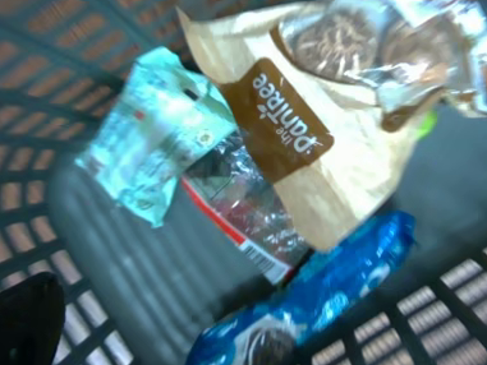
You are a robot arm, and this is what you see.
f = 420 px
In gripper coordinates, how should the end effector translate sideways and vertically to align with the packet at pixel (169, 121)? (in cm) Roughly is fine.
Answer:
The in-plane displacement from the gripper axis to the packet at pixel (169, 121) amounts to 7 cm to the left and 3 cm down.
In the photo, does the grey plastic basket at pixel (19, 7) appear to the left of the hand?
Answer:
Yes.
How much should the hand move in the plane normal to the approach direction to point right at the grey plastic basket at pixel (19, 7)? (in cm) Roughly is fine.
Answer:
It's 11 cm to the left and 5 cm up.
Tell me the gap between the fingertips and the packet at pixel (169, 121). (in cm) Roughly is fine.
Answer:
It's 20 cm.
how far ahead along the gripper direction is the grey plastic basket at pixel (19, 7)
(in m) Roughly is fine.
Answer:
0.11 m from the fingertips.
